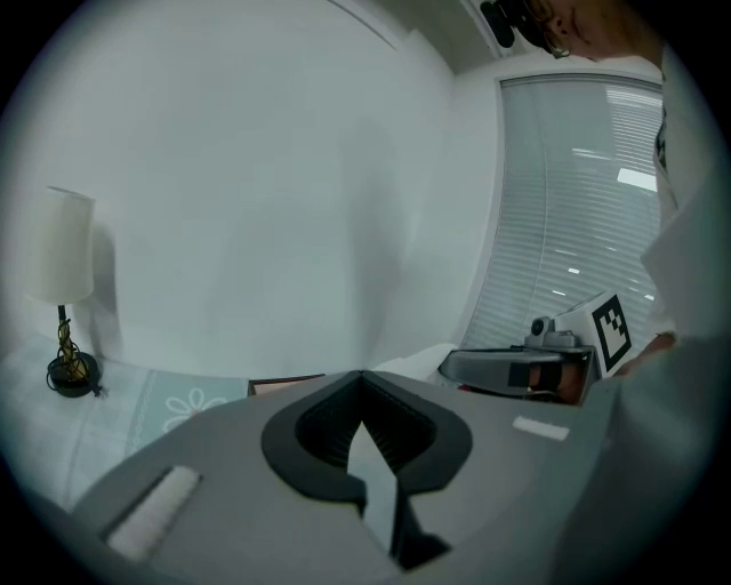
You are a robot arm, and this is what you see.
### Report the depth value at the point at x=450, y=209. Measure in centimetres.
About 59.3 cm from the camera.

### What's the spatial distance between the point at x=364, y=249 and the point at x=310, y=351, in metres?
0.384 m

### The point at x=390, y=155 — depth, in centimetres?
51.6 cm from the camera.

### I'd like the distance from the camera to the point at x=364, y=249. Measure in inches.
The point at x=364, y=249 sits about 22.3 in away.

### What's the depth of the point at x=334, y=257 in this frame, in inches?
The camera is 19.8 in from the point at x=334, y=257.

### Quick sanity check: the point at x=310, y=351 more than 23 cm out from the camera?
yes

